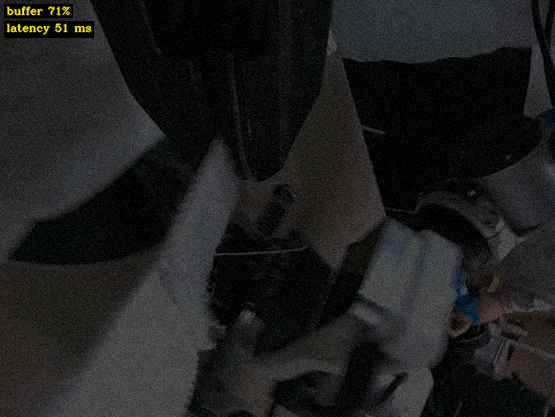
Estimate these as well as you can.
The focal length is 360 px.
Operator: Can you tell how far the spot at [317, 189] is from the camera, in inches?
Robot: around 10 inches
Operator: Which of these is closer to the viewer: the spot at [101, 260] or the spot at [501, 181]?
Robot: the spot at [101, 260]
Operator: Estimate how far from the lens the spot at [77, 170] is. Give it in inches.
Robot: around 5 inches
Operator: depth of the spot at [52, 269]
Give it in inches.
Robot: around 5 inches
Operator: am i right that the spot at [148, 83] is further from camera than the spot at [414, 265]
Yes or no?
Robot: no
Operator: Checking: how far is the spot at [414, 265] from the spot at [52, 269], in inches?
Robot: around 5 inches
